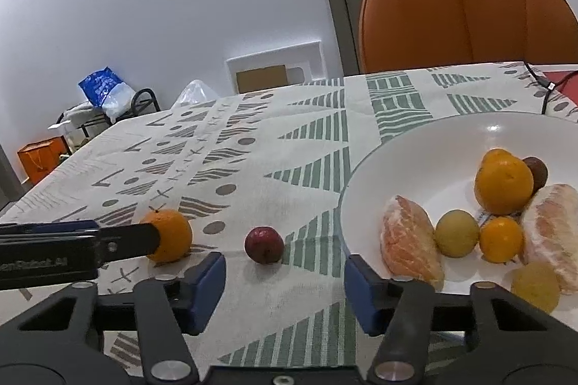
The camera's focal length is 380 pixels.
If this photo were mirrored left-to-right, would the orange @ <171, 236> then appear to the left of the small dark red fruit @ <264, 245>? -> no
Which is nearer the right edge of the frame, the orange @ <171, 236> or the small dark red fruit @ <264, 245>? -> the small dark red fruit
